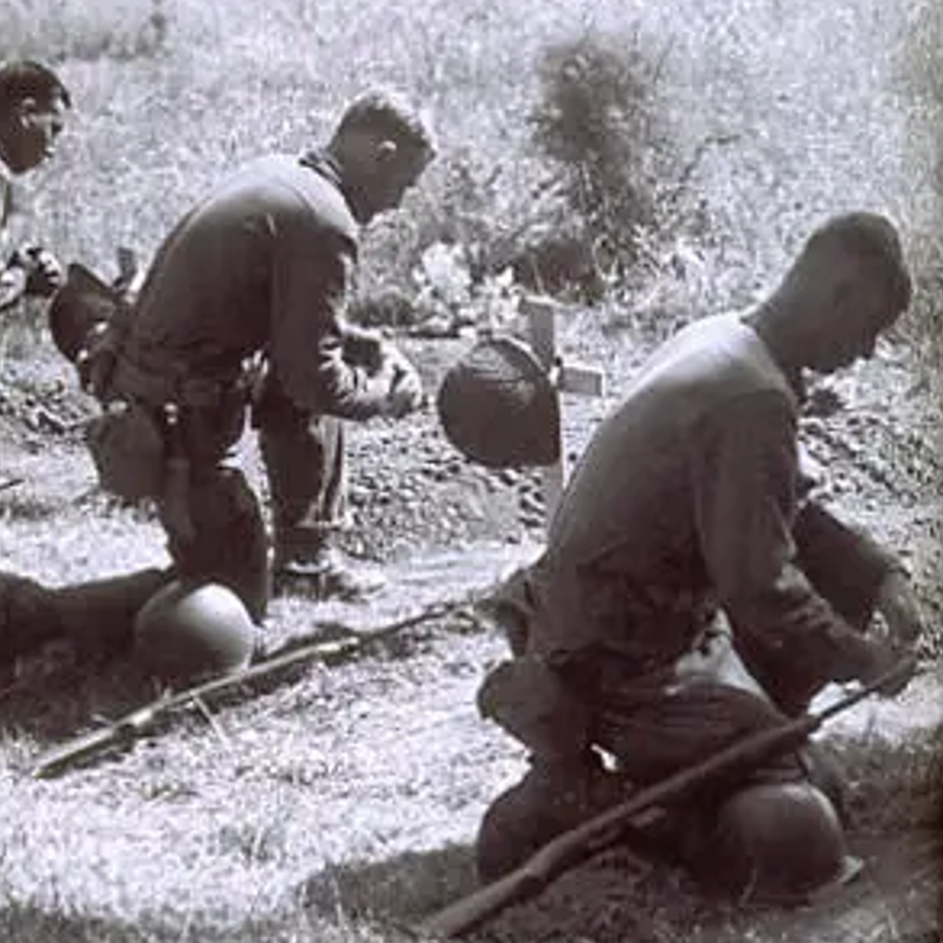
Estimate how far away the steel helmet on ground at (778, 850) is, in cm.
468.8
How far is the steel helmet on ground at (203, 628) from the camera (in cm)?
635.9
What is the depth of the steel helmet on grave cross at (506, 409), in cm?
544.5
